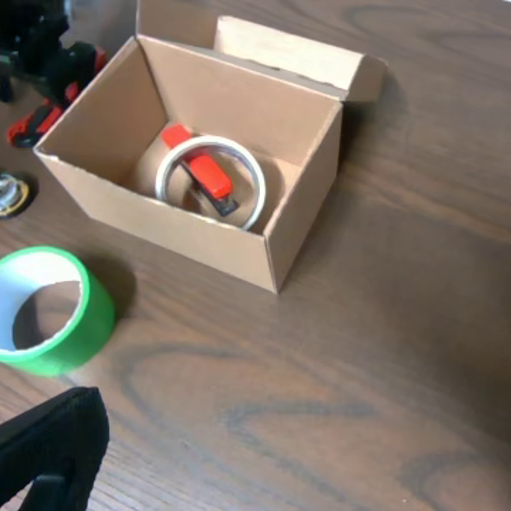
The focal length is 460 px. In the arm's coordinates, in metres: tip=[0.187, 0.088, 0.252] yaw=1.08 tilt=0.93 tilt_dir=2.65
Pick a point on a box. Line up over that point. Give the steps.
Box: pixel (213, 73)
Going straight down, the gripper lands at: (320, 482)
Error right in the picture: about -0.093 m
Error up in the picture: about 0.308 m
Picture right, in the arm's axes = (cos(yaw), sin(yaw)) = (cos(1.08), sin(1.08)) = (0.471, 0.882)
Picture up, in the arm's axes = (-sin(yaw), cos(yaw)) = (-0.882, 0.471)
Move = error right * picture right + error up * picture up = -0.093 * (0.471, 0.882) + 0.308 * (-0.882, 0.471) = (-0.315, 0.063) m
Target = tip + move = (0.187, 0.088) + (-0.315, 0.063) = (-0.128, 0.151) m
Distance to move = sqrt((-0.315)^2 + 0.063^2) = 0.321 m
Already lined up (within 0.02 m)? 0.321 >= 0.02, so no
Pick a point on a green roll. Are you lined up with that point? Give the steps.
Green roll: pixel (39, 267)
Going straight down, the gripper lands at: (320, 482)
Error right in the picture: about -0.227 m
Error up in the picture: about 0.151 m
Picture right, in the arm's axes = (cos(yaw), sin(yaw)) = (cos(1.08), sin(1.08)) = (0.471, 0.882)
Picture up, in the arm's axes = (-sin(yaw), cos(yaw)) = (-0.882, 0.471)
Move = error right * picture right + error up * picture up = -0.227 * (0.471, 0.882) + 0.151 * (-0.882, 0.471) = (-0.240, -0.129) m
Target = tip + move = (0.187, 0.088) + (-0.240, -0.129) = (-0.053, -0.041) m
Distance to move = sqrt((-0.240)^2 + (-0.129)^2) = 0.272 m
Lined up (within 0.02 m)? 0.272 >= 0.02, so no
